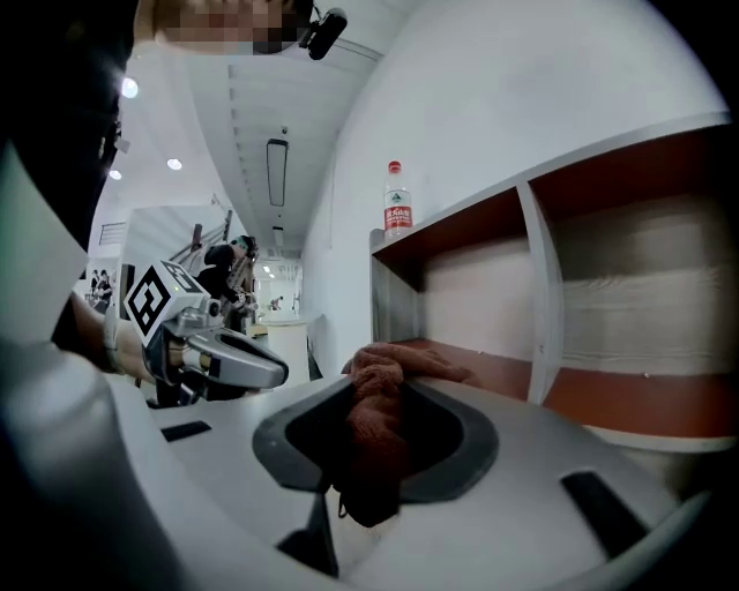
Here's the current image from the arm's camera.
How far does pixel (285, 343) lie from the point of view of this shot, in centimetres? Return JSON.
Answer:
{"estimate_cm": 117.8}
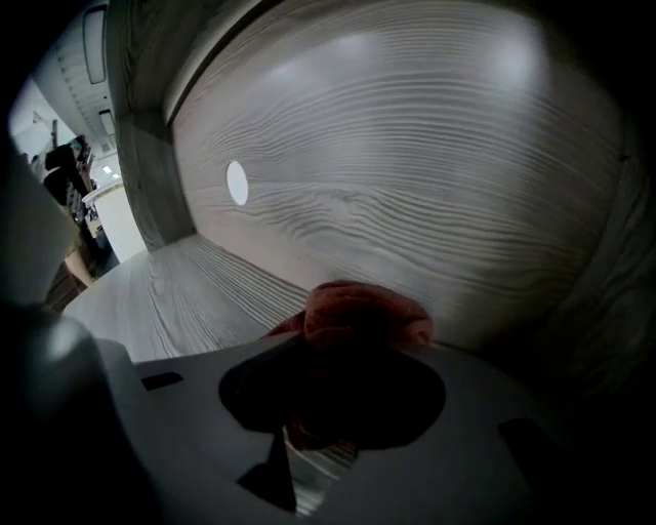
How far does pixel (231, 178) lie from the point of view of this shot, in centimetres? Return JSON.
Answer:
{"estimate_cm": 15.3}
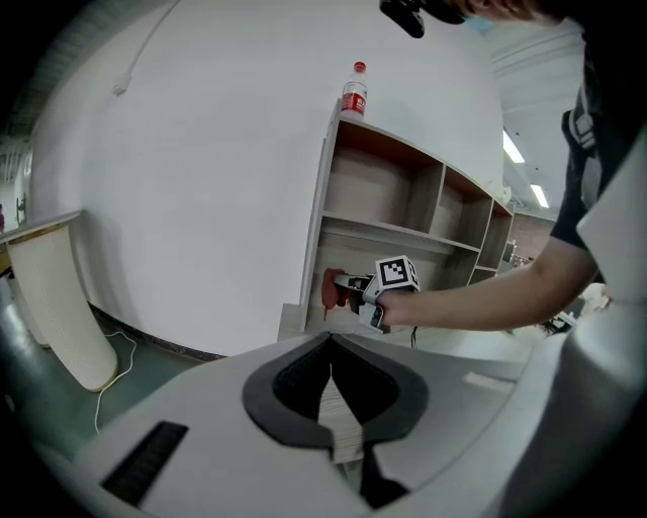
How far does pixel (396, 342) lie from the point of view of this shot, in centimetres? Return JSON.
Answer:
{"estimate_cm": 43.7}
